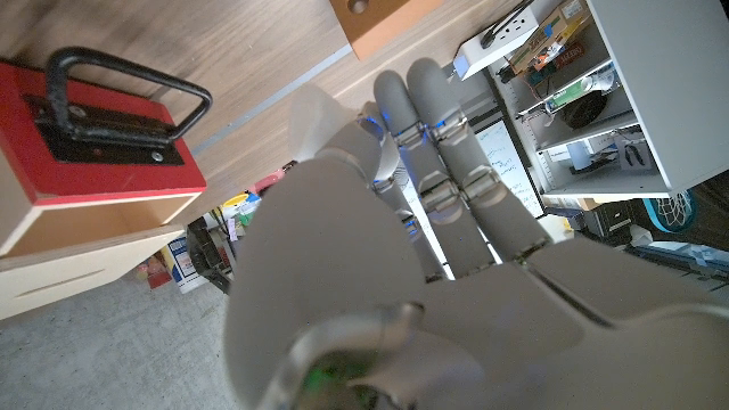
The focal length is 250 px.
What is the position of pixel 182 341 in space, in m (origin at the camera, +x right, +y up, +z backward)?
(-0.803, -0.498, -1.108)

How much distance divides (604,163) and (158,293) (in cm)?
275.0

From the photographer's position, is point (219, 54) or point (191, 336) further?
point (191, 336)

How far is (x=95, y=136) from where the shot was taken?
17.7 centimetres

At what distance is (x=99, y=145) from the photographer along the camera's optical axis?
0.596 feet

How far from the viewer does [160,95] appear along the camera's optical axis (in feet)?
0.810

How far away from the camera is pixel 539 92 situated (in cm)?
190.8

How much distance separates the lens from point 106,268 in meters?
0.267

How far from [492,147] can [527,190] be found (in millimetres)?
419

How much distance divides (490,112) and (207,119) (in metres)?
2.174

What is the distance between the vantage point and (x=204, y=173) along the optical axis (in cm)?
45.0

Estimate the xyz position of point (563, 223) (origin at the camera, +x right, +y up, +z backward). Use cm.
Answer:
(174.8, -5.0, -223.3)

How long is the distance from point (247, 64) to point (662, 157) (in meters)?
1.686

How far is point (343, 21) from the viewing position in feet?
0.752

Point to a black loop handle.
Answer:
(114, 79)

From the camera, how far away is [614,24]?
1.097 meters

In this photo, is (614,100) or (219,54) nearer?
(219,54)

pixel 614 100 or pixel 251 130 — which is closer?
pixel 251 130
